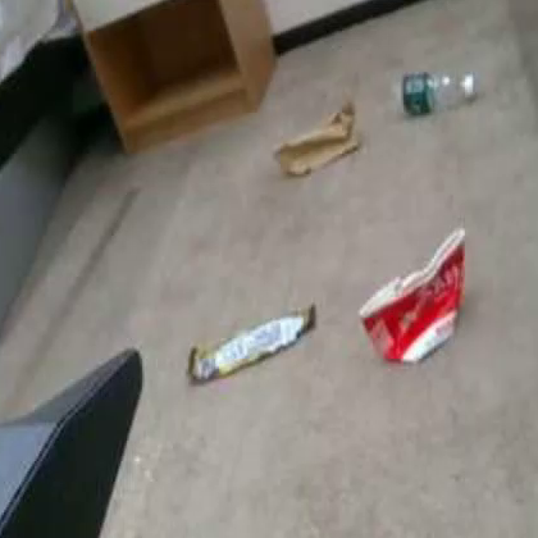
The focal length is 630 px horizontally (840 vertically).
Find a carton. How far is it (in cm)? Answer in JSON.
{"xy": [416, 306], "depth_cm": 82.9}
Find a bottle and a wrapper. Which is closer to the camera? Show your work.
Bottle: at (437, 91), depth ≈ 131.0 cm
Wrapper: at (249, 343), depth ≈ 97.1 cm
Compare the depths: 97.1 < 131.0
Closer: wrapper
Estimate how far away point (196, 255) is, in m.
1.24
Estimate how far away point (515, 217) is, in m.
0.98
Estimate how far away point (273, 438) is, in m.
0.82
